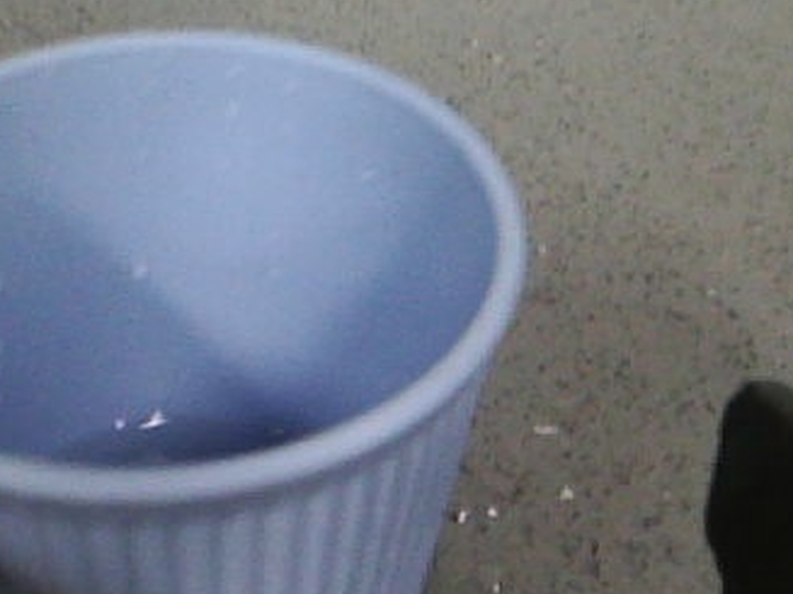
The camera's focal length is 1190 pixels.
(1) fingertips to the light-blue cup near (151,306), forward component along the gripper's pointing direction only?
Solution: 7.2 cm
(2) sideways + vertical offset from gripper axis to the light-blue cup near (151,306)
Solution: Left by 2.3 cm, then down by 2.0 cm
